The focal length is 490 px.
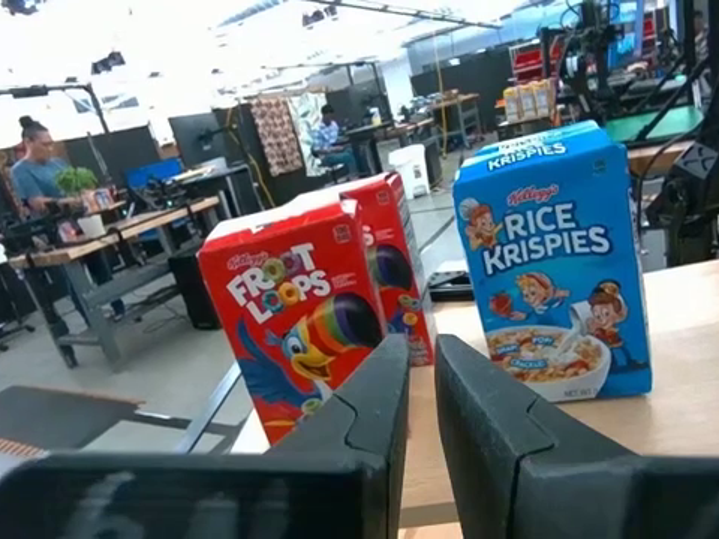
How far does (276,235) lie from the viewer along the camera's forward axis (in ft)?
0.70

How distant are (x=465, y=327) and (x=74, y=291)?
3.22 metres

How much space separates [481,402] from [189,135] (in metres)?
4.08

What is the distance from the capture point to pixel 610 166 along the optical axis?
0.646 ft

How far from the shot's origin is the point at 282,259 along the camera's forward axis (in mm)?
217

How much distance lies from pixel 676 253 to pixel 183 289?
319.3 cm

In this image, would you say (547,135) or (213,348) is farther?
(213,348)

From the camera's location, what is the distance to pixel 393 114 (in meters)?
4.79

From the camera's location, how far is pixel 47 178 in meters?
3.18

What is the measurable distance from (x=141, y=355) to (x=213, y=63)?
9.566 feet

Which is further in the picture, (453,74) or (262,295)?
(453,74)

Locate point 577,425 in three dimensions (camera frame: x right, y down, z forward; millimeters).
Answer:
(30, 21, 64)

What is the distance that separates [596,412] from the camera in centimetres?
22.3

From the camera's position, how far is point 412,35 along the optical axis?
4800 millimetres

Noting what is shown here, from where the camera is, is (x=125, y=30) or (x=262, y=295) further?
(x=125, y=30)

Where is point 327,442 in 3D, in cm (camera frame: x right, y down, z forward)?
(-0.4, 2.2, 6.1)

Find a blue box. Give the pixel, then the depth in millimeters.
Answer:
(551, 256), 215 millimeters

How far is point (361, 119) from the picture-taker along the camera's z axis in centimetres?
476.0

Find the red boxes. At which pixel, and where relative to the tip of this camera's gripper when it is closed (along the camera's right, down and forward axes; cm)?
(327, 306), offset (-3.0, -0.3, 11.3)
